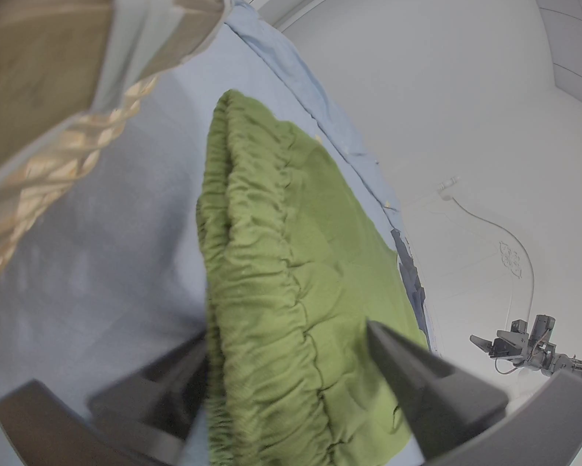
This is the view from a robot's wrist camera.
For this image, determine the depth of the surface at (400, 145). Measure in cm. around 154 centimetres
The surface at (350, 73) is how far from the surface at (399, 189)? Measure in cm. around 100 centimetres
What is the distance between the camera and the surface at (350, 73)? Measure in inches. around 44 inches
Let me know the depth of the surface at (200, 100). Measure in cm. around 12 centimetres
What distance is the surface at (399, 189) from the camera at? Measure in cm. around 144 centimetres
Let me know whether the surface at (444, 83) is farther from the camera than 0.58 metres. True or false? true
